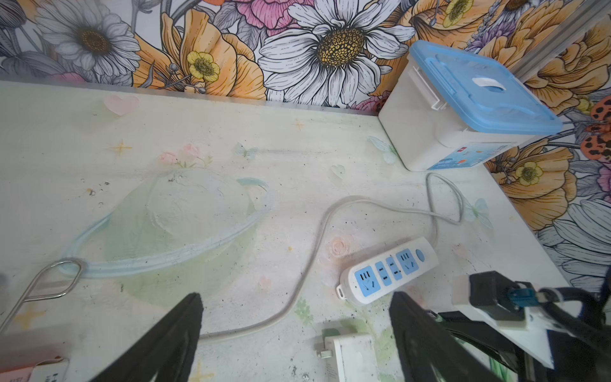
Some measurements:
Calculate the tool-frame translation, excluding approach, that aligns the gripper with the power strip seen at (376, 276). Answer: right: 4.8 in, down: 7.3 in
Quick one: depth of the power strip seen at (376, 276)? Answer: 13.3 in
